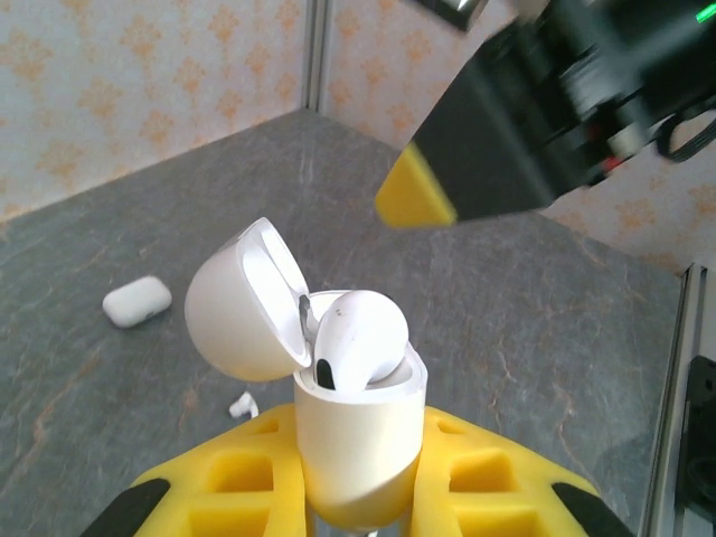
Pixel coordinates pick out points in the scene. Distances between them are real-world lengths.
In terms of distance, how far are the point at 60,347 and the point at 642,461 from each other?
54.5 cm

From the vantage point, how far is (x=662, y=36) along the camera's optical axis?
150mm

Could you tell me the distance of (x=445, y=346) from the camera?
1.535 ft

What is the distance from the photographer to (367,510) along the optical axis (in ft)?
0.218

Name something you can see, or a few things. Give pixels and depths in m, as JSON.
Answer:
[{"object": "upright open case", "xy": [358, 448], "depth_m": 0.062}]

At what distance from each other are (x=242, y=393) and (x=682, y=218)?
2.140 ft

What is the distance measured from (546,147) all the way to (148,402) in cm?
36.3

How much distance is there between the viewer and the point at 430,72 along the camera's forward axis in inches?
29.22

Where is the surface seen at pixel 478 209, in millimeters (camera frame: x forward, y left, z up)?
(166, -47, 23)

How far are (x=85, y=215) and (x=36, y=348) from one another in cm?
20.4

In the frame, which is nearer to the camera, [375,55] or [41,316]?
[41,316]

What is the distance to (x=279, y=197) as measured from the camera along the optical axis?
626 mm

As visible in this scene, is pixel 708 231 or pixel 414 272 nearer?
pixel 414 272

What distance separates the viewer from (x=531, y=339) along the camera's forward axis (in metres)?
0.493

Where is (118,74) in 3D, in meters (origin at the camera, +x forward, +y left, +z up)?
(0.570, 0.307, 0.255)

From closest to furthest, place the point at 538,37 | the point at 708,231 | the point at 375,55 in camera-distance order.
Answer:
the point at 538,37 < the point at 708,231 < the point at 375,55

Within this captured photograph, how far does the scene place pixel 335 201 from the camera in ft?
2.094

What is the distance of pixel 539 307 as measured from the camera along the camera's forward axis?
1.753 ft
